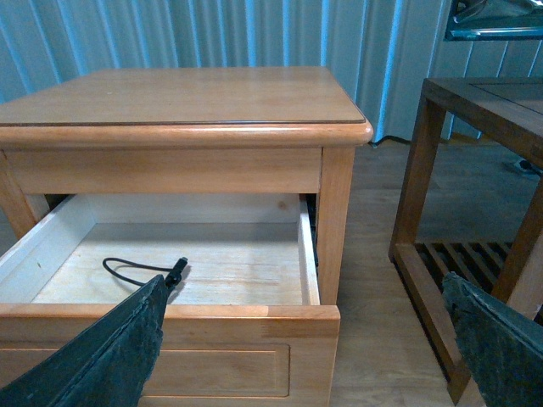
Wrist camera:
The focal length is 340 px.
The drawer at (212, 319) or the dark wooden table at (478, 105): which one is farther away from the camera?
the dark wooden table
Any idea how far the drawer at (212, 319) is from the dark wooden table at (478, 105)?
50.6 cm
How far does the spot at (320, 158) sit from the spot at (26, 251)?
36.7 cm
Looking at this photo, what's the depth of the spot at (310, 334)?
26.4 cm
What's the z-distance of the spot at (79, 227) from the camera?
50.9 cm
Tell me: the spot at (344, 19) or the spot at (26, 251), which is nearer the camera?
the spot at (26, 251)
what is distance of the spot at (311, 334) to the camera
26.4 cm
